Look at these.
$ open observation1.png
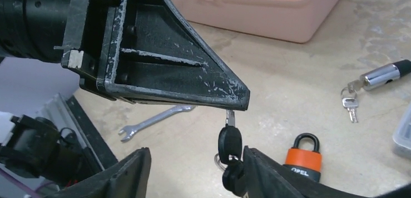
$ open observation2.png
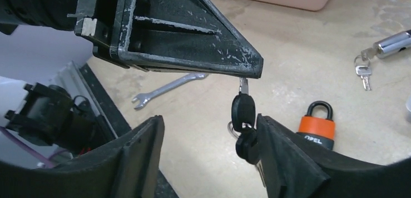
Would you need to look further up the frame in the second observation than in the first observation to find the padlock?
yes
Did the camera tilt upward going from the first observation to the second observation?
no
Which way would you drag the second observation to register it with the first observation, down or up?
down
